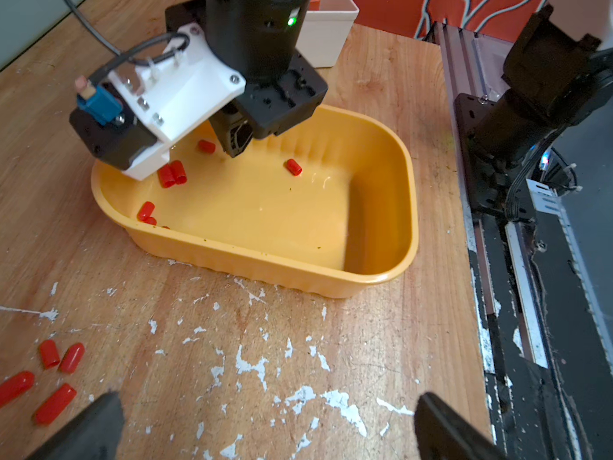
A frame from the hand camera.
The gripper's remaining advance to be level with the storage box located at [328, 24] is 389 mm.
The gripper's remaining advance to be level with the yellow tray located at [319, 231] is 198 mm.
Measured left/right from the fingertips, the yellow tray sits 54 mm right.
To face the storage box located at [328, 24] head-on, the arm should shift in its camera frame up.
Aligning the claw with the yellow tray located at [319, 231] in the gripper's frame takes 54 mm right and 36 mm down.
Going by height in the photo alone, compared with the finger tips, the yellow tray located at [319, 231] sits higher.
